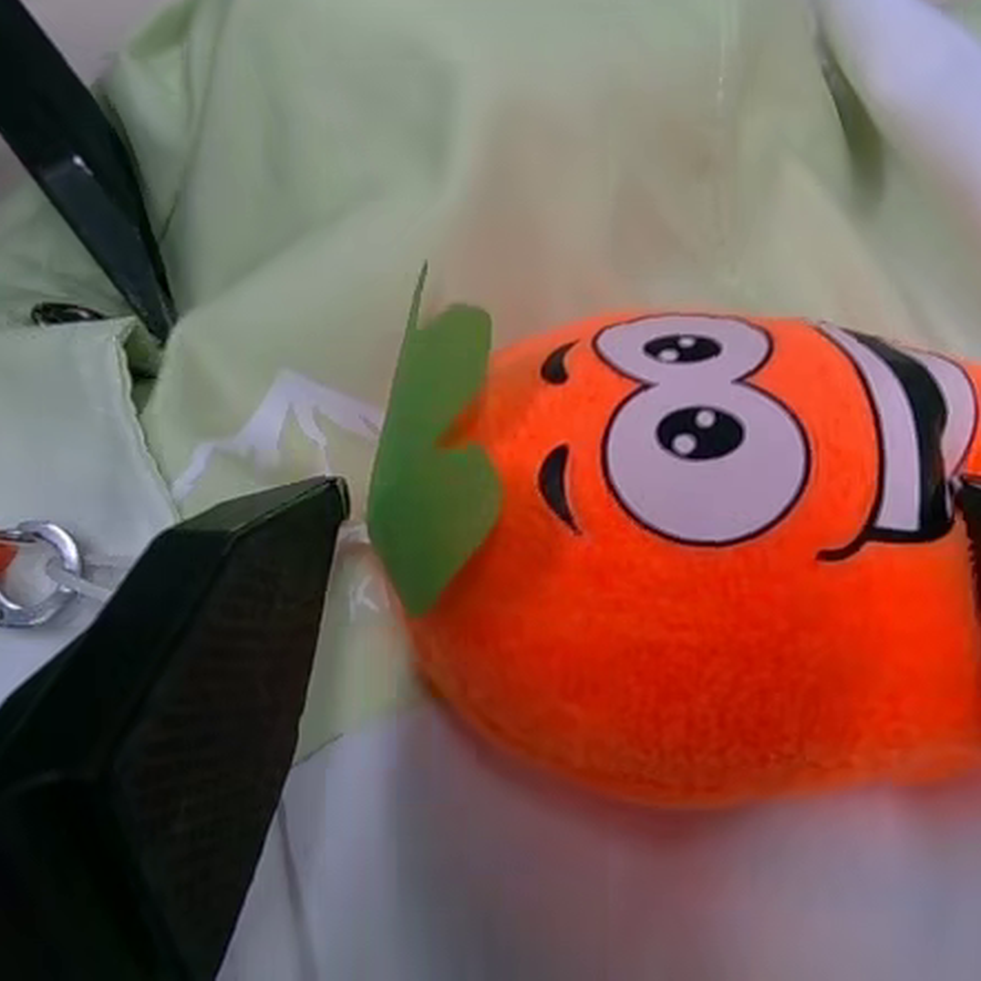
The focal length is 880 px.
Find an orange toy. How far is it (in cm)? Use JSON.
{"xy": [714, 605], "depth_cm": 8.7}
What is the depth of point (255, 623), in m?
0.076
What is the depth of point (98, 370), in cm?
12.6
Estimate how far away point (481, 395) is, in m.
0.101
